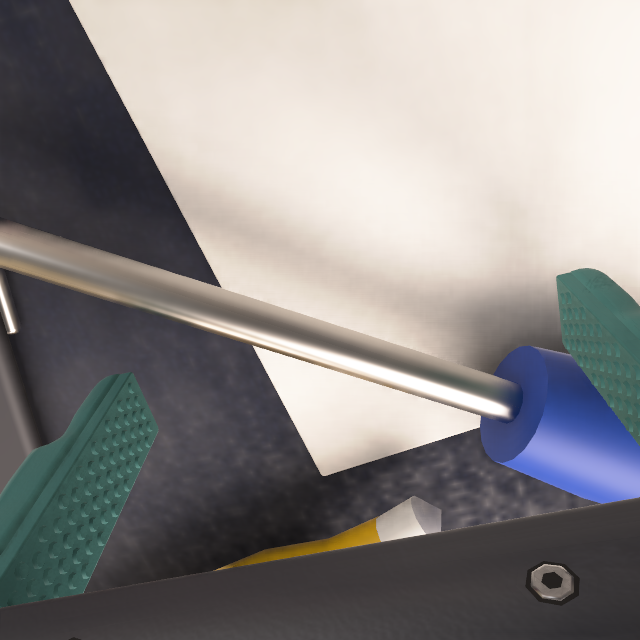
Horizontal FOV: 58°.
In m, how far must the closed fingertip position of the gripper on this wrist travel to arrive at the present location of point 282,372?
0.04

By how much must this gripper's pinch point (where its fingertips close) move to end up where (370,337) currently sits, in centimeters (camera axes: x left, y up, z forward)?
(-0.8, 0.5, 0.2)

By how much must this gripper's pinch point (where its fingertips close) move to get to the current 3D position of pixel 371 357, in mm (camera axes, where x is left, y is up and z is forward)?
(-7, 0, -1)

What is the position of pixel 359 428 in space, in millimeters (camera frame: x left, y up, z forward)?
(-13, -36, 193)

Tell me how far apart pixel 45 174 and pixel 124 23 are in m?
0.05

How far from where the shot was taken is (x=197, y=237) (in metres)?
0.17

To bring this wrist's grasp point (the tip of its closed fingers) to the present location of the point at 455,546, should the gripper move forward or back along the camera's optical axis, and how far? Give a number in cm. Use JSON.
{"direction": "back", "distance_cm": 9.2}

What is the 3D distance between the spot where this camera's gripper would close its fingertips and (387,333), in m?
0.03

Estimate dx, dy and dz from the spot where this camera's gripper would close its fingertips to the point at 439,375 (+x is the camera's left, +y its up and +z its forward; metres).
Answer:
(-0.026, -0.005, 0.001)

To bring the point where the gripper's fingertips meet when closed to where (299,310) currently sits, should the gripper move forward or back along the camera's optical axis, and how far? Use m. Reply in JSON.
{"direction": "forward", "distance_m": 0.023}

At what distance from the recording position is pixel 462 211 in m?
0.16

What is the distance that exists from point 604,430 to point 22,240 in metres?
0.15

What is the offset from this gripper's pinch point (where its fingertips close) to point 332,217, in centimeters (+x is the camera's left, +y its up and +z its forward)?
(0.2, 3.9, 1.0)

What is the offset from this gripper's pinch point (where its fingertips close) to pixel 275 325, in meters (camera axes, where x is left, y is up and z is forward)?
(0.017, 0.008, -0.005)

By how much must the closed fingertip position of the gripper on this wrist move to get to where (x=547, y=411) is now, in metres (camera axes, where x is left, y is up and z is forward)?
(-0.052, -0.013, -0.006)

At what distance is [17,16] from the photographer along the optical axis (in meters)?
0.15

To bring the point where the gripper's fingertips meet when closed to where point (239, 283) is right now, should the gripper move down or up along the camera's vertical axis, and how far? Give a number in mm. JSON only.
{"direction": "up", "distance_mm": 21}

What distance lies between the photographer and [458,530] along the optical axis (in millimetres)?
63

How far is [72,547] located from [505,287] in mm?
130

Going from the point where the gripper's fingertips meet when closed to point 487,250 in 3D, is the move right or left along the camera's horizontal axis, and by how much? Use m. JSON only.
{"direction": "right", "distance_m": 0.042}
